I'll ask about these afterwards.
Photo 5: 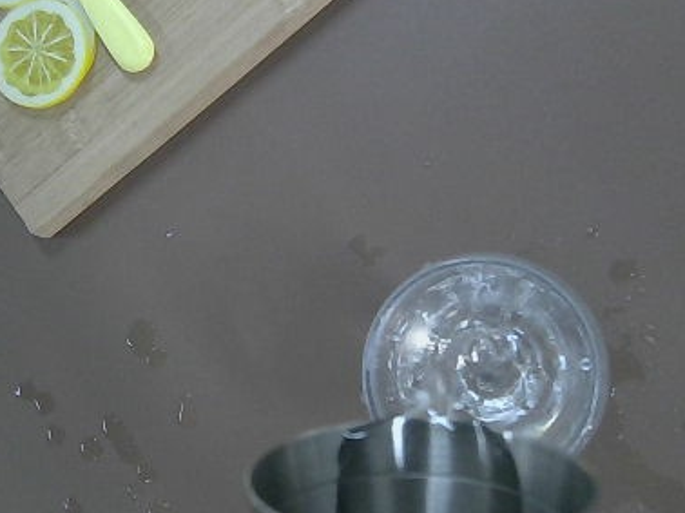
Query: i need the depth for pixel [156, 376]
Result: 448 millimetres
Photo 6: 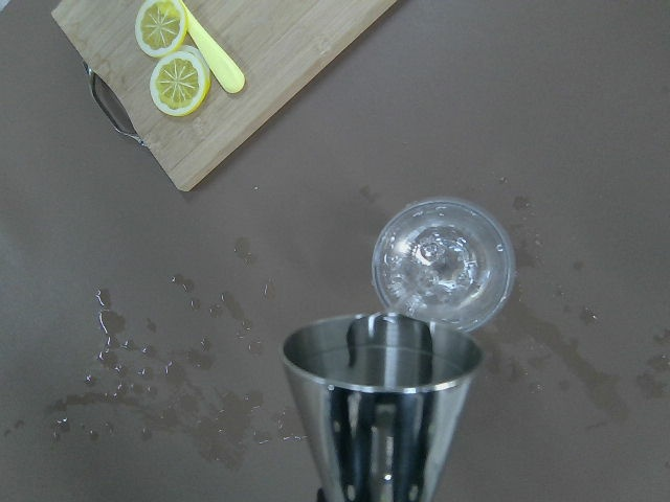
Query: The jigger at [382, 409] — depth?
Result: 196 millimetres
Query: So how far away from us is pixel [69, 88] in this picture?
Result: 507 millimetres
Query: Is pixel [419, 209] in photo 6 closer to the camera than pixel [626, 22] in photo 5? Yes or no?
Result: yes
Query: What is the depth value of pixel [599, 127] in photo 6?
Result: 384 millimetres
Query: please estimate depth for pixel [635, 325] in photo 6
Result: 377 millimetres
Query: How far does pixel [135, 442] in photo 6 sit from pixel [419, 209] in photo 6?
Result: 405 millimetres
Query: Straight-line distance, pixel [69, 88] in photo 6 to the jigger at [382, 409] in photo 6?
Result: 490 millimetres
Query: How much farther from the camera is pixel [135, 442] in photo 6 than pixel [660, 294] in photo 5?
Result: 88 millimetres
